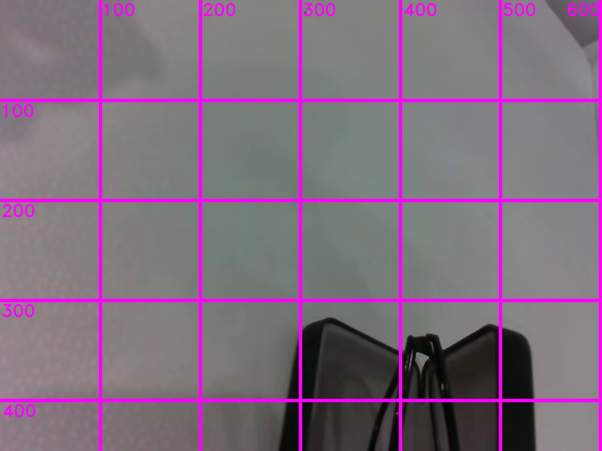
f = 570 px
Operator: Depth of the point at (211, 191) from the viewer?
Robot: About 22.1 cm.
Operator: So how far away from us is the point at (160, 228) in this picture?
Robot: It's about 20.2 cm away.
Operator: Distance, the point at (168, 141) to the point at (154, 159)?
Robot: 1.1 cm
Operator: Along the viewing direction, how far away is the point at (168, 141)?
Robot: Its depth is about 21.5 cm.
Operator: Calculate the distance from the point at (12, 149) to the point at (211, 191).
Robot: Just about 7.0 cm.
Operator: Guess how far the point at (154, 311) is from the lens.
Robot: It's about 19.3 cm away.
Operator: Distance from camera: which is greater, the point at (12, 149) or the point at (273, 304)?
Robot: I'd go with the point at (273, 304).
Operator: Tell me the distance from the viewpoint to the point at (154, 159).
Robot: Looks like 20.9 cm.
